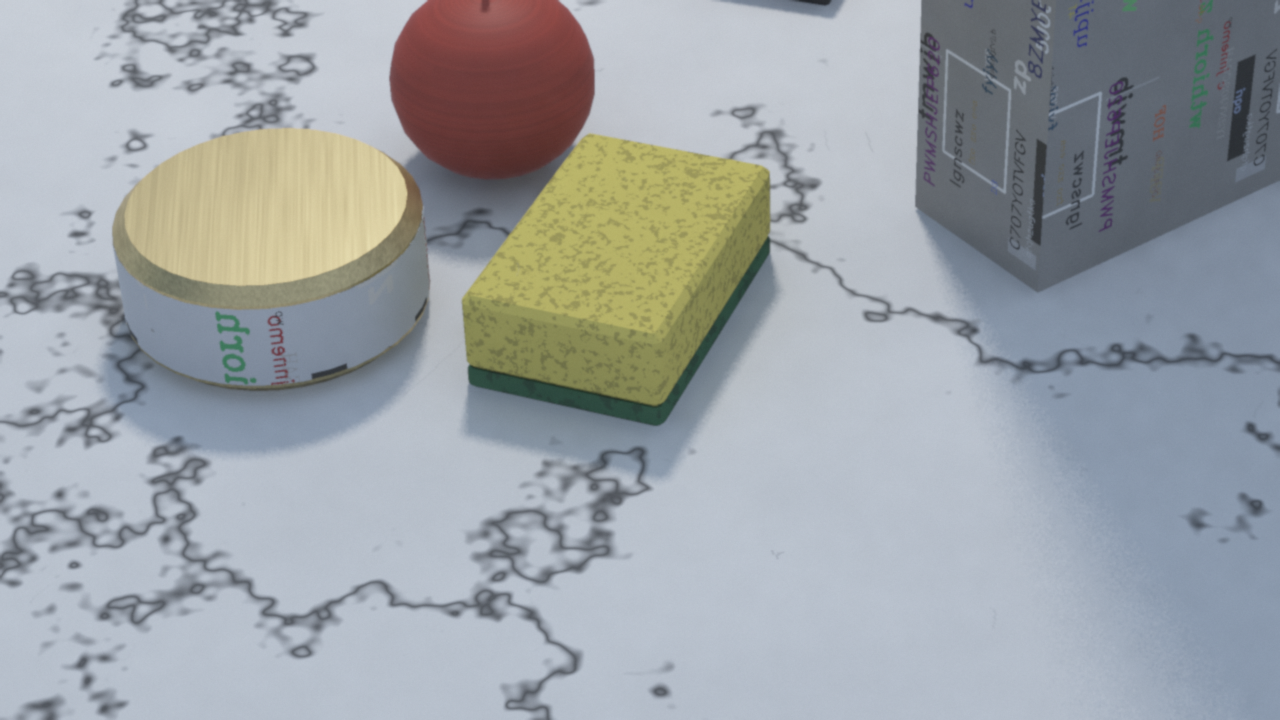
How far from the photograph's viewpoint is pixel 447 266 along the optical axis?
32.24 inches

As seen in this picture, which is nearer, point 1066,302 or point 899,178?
point 1066,302

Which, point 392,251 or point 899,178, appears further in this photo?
point 899,178

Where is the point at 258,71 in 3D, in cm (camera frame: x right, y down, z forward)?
(-12.1, -9.1, 90.8)

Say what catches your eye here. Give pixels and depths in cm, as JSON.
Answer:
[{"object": "can", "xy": [272, 259], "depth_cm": 76.3}]

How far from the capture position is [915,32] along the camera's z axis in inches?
36.01

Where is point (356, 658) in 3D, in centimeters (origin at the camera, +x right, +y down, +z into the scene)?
(-6.8, 7.2, 68.9)

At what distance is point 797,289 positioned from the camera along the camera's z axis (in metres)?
0.804

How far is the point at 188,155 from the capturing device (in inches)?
31.70

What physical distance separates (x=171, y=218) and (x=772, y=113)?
19.8 centimetres

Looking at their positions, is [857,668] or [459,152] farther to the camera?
[459,152]

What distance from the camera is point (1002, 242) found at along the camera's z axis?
80.3 centimetres

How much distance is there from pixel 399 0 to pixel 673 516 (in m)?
0.280

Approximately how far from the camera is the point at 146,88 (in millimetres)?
902

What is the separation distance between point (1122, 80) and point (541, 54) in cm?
16.5

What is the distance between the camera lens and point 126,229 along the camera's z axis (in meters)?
0.776

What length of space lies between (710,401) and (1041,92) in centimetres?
12.0

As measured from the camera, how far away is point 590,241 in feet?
2.540
